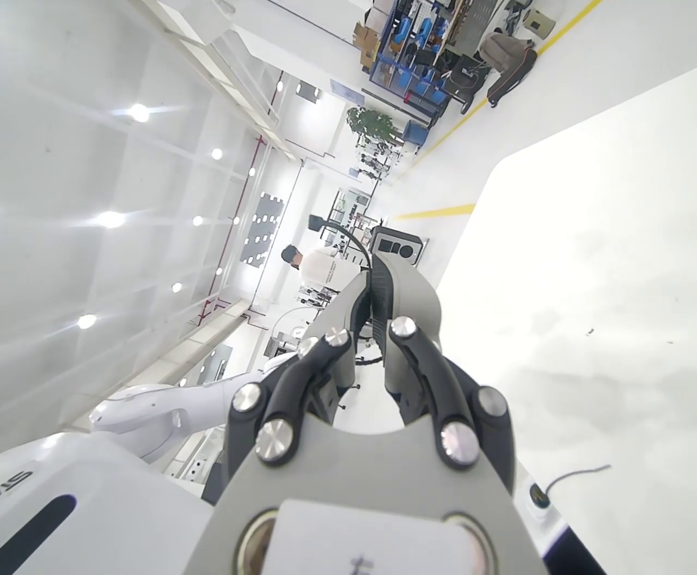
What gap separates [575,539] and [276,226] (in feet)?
25.28

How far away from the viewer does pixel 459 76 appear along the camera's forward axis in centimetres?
326.9

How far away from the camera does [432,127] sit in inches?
192.43

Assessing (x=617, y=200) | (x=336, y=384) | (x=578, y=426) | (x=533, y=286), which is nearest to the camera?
(x=336, y=384)

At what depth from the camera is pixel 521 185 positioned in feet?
1.91

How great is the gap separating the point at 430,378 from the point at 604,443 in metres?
0.35

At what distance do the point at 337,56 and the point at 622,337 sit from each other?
5534mm

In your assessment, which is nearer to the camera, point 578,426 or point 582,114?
point 578,426

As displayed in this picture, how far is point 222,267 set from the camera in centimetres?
704.9

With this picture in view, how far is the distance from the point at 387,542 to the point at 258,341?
7.84 meters

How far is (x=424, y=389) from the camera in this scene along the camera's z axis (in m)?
0.07

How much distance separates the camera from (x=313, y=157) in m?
6.96

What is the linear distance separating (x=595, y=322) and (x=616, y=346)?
39 millimetres

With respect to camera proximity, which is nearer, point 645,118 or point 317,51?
point 645,118

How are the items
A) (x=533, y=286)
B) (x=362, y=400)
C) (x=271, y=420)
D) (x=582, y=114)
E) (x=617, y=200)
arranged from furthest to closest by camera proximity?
1. (x=362, y=400)
2. (x=582, y=114)
3. (x=533, y=286)
4. (x=617, y=200)
5. (x=271, y=420)

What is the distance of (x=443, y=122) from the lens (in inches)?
168.42

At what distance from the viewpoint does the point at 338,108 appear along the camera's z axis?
21.677 feet

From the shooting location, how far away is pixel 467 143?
2.90 m

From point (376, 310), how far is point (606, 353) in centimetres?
35.3

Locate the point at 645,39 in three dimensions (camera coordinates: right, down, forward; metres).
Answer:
(1.347, -1.120, 1.161)

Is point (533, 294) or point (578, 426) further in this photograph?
point (533, 294)

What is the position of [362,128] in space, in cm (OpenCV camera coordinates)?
(-14.9, -315.4, 543.2)

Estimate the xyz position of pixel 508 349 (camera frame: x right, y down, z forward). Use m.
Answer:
(0.251, 0.146, 0.436)
